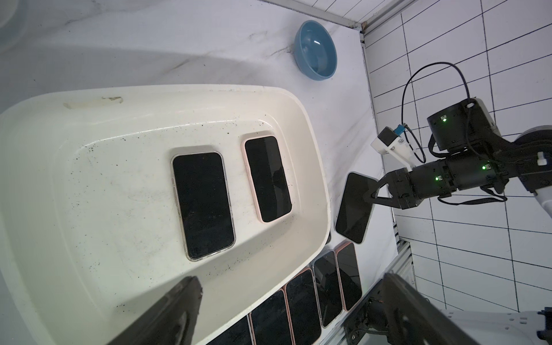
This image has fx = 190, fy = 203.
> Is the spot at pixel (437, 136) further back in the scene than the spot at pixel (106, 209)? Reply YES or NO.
YES
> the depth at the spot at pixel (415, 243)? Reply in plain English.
Looks like 680 mm.
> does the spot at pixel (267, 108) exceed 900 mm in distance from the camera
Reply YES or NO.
NO
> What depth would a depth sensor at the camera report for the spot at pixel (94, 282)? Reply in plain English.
228 mm.
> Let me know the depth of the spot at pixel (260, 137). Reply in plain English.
That's 359 mm.
